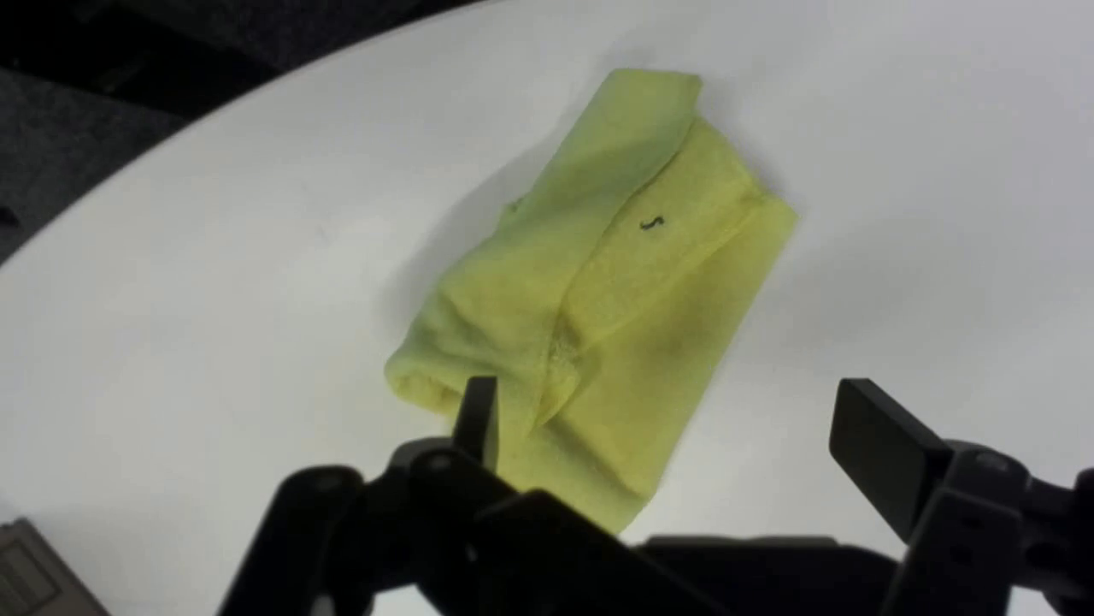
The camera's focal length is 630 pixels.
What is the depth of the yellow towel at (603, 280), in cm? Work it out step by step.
True size ≈ 12.7 cm
Edges: (508, 206), (715, 368)
Size in the image = √((715 - 508)² + (368 - 206)²) = 263 px
Distance from the camera = focal length × true size / size in the image = 630 × 12.7 / 263 = 30.4 cm
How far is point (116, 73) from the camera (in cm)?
57.9
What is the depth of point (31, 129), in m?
1.140
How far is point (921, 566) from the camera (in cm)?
8.1
